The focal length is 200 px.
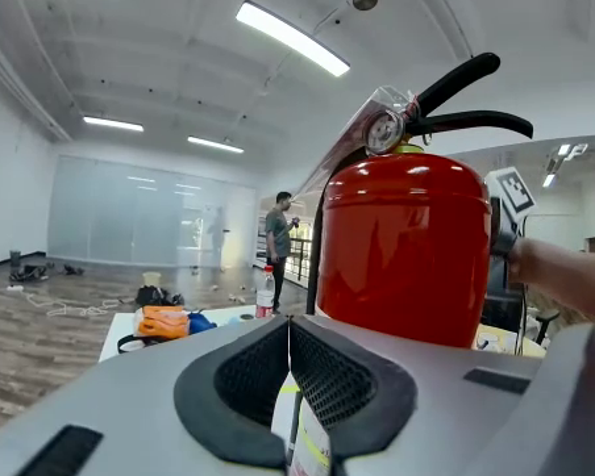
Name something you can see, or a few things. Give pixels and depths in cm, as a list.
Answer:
- red cylinder (406, 246): 9.9 cm

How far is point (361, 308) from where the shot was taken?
0.11 m

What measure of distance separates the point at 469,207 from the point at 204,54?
366.0cm

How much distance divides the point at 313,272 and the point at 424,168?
158 mm

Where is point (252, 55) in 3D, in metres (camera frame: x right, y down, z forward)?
(-0.646, -2.653, 2.166)

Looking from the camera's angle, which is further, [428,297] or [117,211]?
[117,211]

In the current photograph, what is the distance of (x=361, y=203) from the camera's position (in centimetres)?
11.6

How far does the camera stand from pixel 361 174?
117 mm

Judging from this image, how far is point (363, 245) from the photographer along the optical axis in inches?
4.49

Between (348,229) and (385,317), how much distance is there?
0.06m

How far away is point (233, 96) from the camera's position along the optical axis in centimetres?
303.7

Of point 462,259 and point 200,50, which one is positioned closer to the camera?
point 462,259

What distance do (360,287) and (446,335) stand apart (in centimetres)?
5.8

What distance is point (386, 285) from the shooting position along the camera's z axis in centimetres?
10.4

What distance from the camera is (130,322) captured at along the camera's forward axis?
1.739 ft

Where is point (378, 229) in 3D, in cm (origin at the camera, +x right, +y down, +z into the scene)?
(4.6, -0.4, 10.8)

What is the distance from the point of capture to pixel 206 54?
2.06 meters

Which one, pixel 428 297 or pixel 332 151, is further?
pixel 332 151
